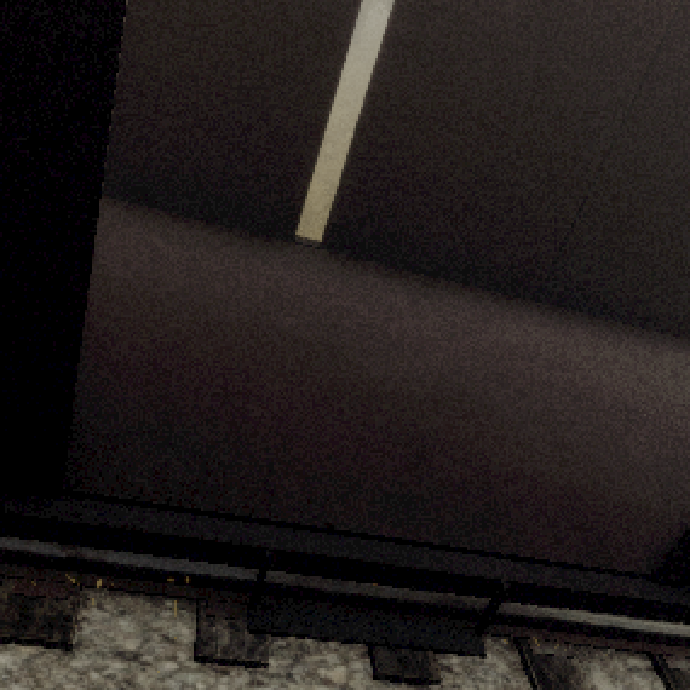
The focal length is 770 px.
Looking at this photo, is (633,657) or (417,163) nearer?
(633,657)

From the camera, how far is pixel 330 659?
13.9 feet

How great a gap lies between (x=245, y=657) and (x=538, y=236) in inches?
162

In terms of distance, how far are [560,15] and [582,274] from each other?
1.98 m

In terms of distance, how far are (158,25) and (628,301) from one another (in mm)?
4301

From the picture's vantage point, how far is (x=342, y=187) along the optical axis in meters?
6.06

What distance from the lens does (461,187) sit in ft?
20.3

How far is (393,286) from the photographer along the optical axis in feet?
19.7

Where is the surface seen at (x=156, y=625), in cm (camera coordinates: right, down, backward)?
(-104, 156, -408)

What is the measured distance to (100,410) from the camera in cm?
353

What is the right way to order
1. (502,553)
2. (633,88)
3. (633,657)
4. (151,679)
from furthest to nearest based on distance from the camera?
1. (633,88)
2. (633,657)
3. (151,679)
4. (502,553)

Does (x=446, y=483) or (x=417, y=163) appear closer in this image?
(x=446, y=483)

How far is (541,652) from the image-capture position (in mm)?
4716

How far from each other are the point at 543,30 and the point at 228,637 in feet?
15.0

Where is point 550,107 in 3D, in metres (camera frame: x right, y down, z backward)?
(1.50, -1.68, -5.99)

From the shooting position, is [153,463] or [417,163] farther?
[417,163]

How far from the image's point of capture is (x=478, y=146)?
19.9 feet

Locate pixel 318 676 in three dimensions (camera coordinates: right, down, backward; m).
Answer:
(-0.15, 1.86, -4.10)

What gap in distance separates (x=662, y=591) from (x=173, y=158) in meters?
4.31

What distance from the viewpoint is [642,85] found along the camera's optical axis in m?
5.97

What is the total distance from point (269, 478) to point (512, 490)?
4.39 ft

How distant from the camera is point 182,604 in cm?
427

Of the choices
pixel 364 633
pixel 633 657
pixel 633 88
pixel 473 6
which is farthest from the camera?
pixel 633 88
